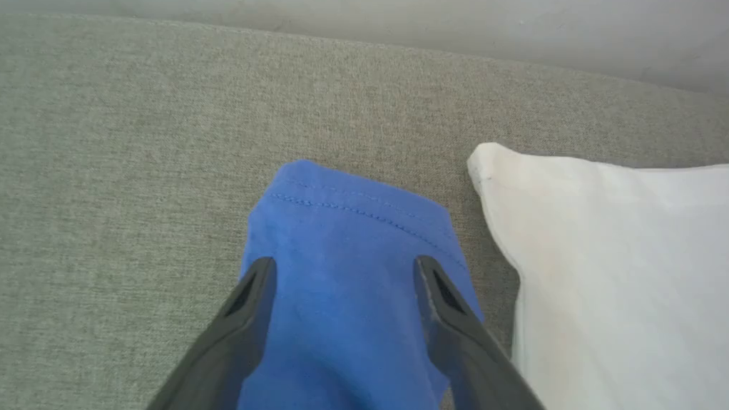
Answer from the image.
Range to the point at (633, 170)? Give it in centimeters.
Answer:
18.7 cm
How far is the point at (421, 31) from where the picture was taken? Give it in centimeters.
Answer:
29.4 cm
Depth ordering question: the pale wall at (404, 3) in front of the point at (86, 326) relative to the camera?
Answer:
nope
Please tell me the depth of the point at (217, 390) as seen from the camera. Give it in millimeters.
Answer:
60 mm
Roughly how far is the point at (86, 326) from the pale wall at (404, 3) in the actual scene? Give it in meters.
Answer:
0.280 m
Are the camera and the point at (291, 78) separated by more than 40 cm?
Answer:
nope
